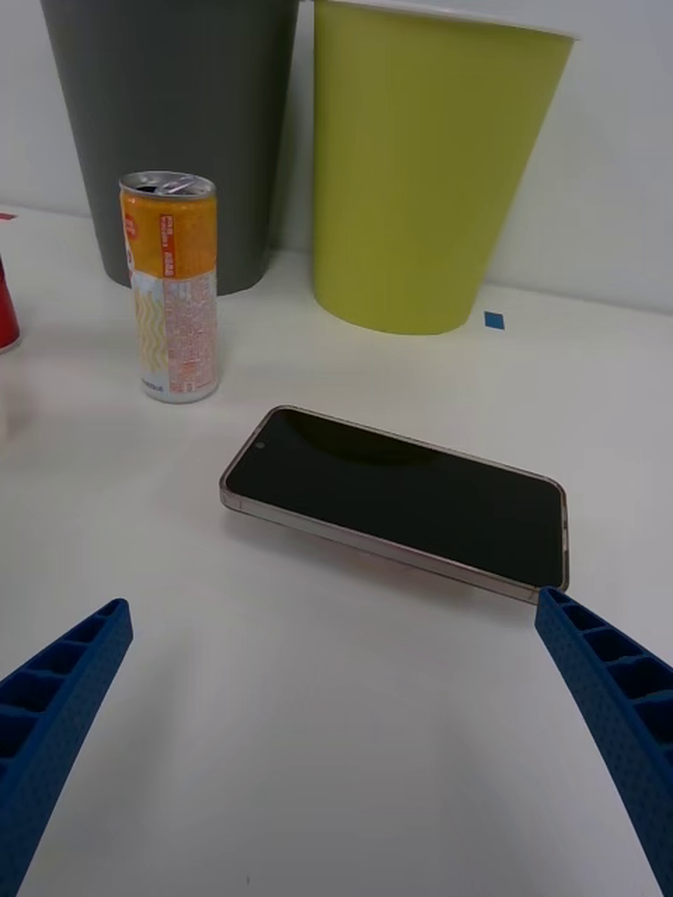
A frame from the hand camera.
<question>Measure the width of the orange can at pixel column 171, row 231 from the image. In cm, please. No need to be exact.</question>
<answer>5 centimetres</answer>
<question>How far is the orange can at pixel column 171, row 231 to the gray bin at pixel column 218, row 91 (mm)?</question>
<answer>179 millimetres</answer>
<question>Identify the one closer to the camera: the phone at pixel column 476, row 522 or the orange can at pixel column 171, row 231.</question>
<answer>the phone</answer>
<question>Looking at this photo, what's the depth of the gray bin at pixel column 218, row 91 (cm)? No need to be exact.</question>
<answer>40 centimetres</answer>
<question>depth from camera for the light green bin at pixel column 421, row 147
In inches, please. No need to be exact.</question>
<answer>15 inches</answer>
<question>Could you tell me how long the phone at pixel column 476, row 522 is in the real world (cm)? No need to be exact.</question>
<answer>16 centimetres</answer>
